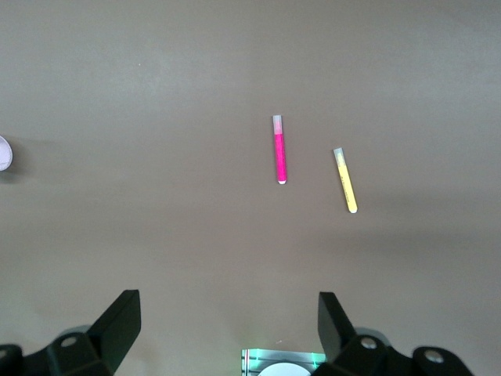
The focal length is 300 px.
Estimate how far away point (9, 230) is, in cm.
68.9
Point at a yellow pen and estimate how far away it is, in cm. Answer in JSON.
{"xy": [338, 152], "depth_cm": 57.6}
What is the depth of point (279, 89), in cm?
56.6
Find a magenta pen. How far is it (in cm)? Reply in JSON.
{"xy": [277, 117], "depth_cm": 57.6}
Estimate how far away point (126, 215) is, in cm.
65.1
